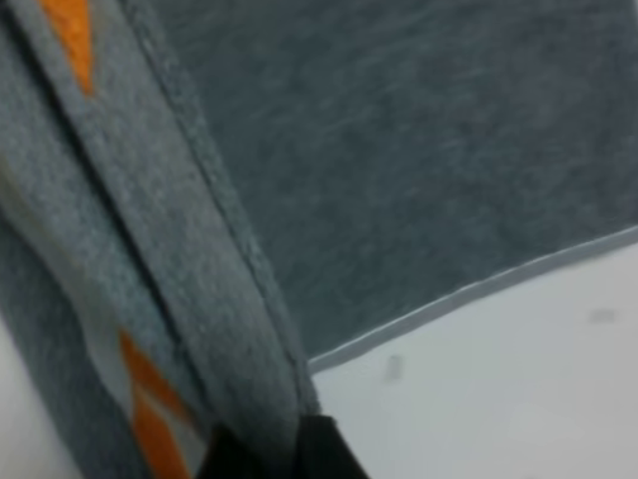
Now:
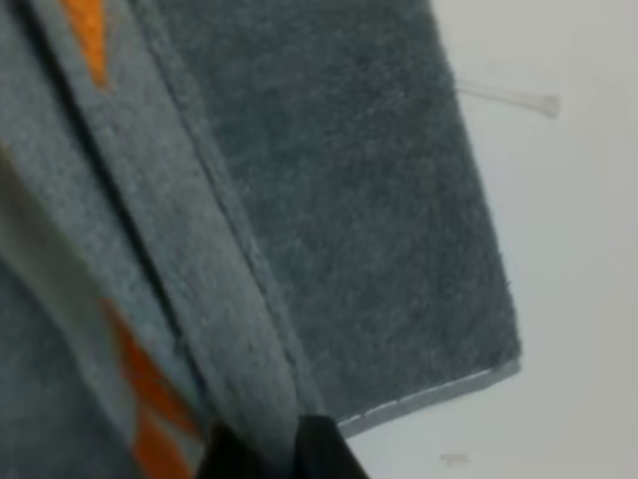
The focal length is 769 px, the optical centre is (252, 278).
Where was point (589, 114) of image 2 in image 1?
out of view
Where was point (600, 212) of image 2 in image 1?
out of view
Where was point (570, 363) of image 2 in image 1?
out of view
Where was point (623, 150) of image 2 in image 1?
out of view
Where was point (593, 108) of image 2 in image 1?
out of view
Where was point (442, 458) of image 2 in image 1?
[599, 303]
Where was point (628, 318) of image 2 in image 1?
out of view
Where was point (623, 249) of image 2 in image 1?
out of view
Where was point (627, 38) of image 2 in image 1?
out of view
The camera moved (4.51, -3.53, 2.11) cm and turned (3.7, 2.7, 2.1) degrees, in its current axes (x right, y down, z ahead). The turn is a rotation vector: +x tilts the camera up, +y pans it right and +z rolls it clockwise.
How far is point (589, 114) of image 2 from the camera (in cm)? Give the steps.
Match in image 1: out of view, so can't triangulate
Estimated depth ≈ 23.0 cm
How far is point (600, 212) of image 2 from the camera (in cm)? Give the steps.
Match in image 1: out of view, so can't triangulate
Estimated depth ≈ 23.7 cm
